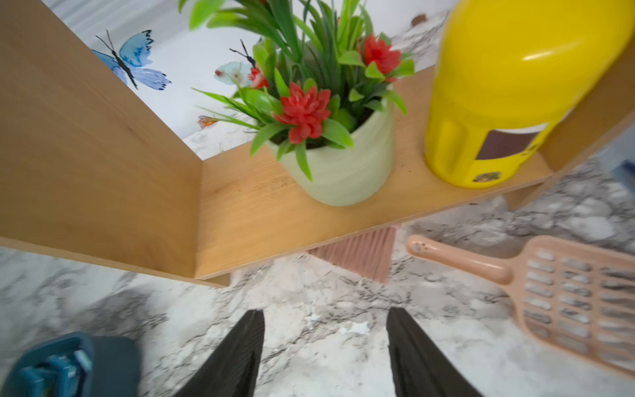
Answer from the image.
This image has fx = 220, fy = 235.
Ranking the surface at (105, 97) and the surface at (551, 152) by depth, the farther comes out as the surface at (105, 97).
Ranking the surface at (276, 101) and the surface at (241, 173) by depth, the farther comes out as the surface at (241, 173).
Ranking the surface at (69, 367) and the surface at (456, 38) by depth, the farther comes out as the surface at (69, 367).
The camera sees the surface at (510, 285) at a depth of twenty centimetres.
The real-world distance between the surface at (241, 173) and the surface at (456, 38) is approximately twenty-four centimetres.
